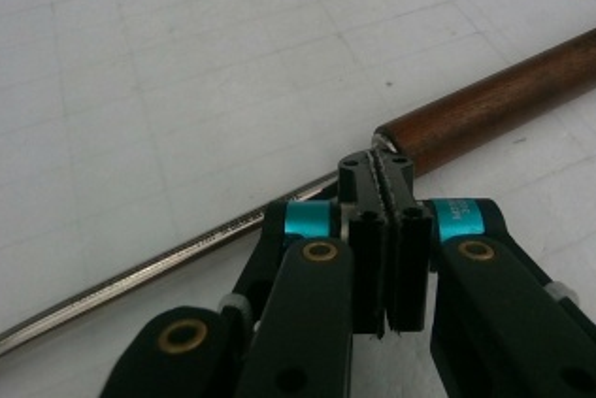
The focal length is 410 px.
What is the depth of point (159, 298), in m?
0.099
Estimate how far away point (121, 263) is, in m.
0.104
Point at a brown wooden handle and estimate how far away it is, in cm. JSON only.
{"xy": [472, 116], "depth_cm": 11.6}
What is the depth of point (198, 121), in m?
0.127
